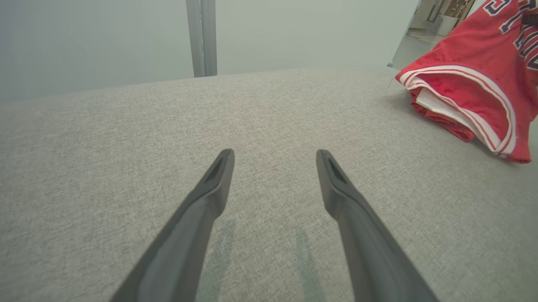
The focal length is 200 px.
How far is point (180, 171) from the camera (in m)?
0.16
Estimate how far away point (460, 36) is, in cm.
28.0
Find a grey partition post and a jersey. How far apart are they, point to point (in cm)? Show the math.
Grey partition post: at (201, 38), depth ≈ 57.0 cm
Jersey: at (475, 84), depth ≈ 26.9 cm
Difference in the image plane ≈ 51.9 cm
Depth difference = 57.0 - 26.9 = 30.1 cm
Total distance = √(difference in the image plane² + depth difference²) = √(51.9² + 30.1²) = 60.0 cm
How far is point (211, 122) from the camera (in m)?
0.22
